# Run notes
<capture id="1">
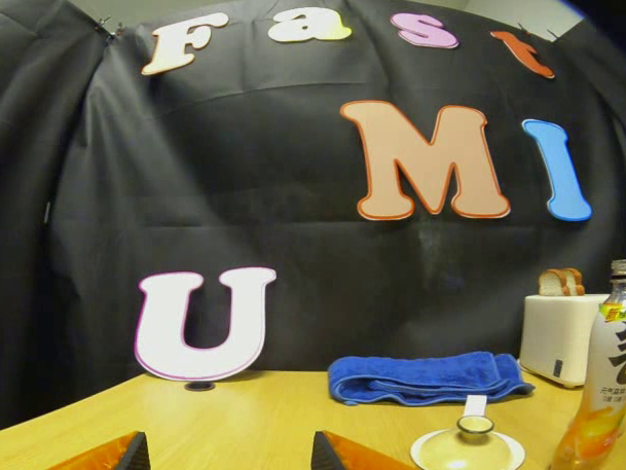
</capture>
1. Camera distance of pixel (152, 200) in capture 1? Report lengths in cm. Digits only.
84.0
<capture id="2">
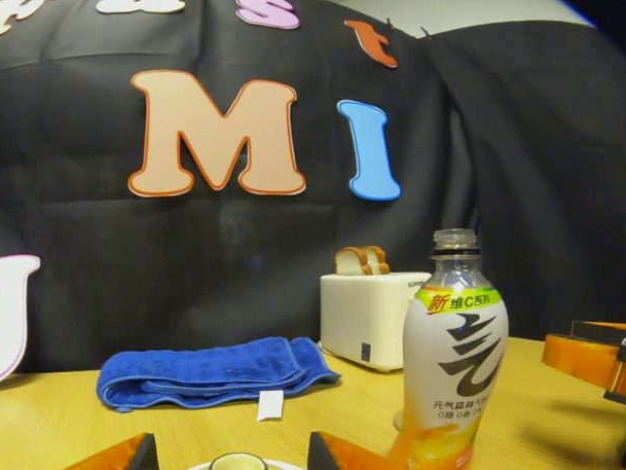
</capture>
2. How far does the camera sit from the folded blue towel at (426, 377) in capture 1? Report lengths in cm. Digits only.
52.4
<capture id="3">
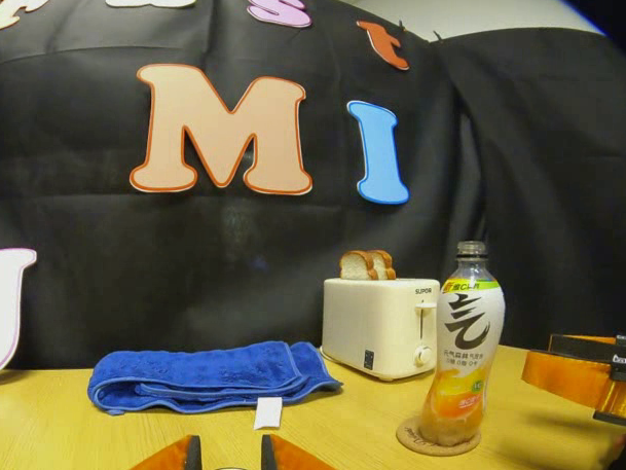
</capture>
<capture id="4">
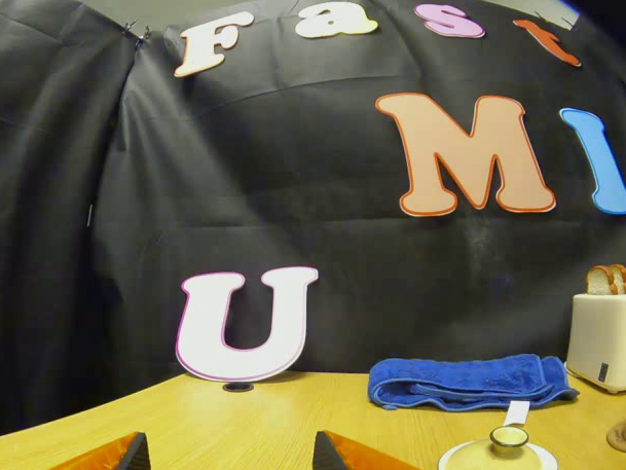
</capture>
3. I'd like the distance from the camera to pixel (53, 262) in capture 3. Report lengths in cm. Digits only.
51.8
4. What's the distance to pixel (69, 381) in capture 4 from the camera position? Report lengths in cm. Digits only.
57.2
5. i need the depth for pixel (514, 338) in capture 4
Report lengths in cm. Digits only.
66.1
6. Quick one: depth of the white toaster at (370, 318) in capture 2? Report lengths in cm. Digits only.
57.4
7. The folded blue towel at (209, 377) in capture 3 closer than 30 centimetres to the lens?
no
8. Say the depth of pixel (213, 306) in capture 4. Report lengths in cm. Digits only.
74.2
